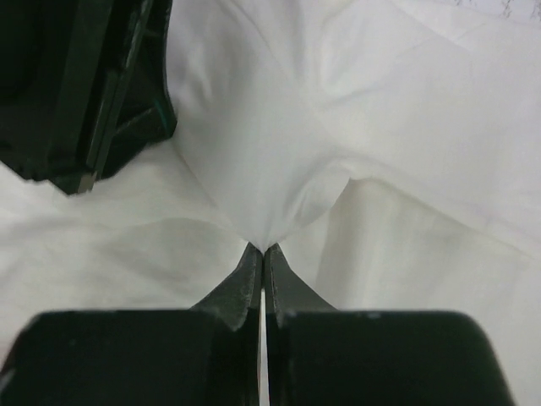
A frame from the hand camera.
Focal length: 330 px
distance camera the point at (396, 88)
About 0.195m.

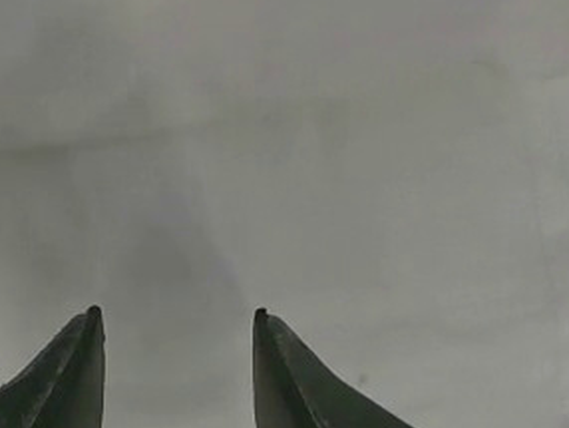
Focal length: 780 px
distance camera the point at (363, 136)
About 0.166m.

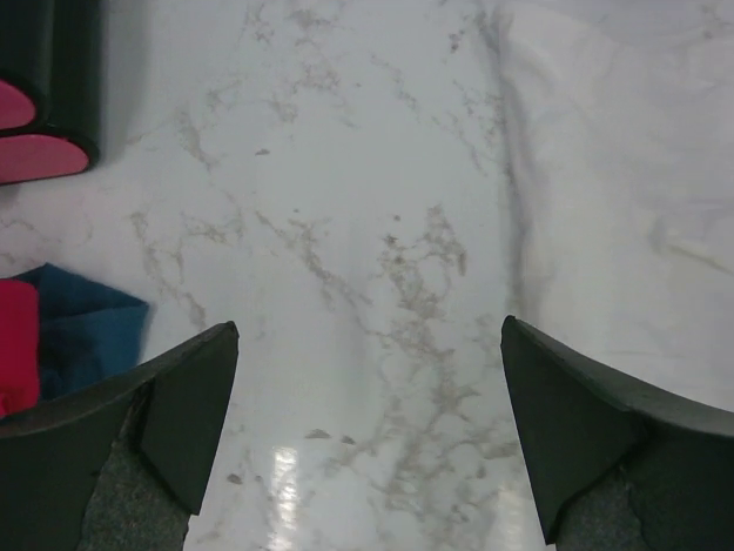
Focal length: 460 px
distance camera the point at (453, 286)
About 0.347m.

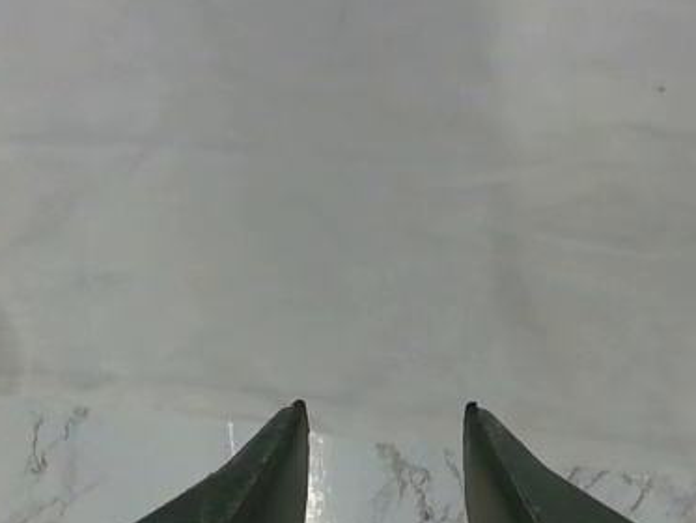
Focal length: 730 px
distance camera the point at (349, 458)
About 0.265m.

